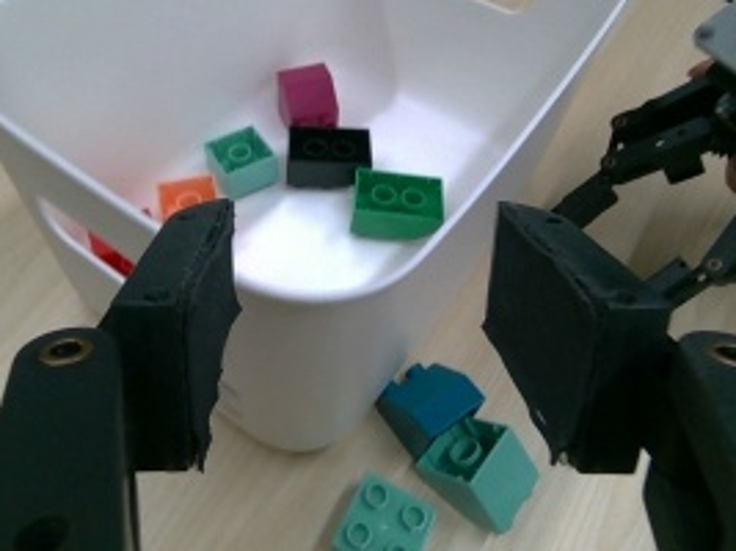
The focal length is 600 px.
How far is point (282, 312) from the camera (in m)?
0.15
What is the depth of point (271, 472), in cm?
25.9
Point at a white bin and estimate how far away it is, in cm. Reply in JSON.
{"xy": [114, 64], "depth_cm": 27.2}
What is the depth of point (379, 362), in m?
0.21
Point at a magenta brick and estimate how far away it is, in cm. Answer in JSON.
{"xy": [307, 103], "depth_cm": 36.6}
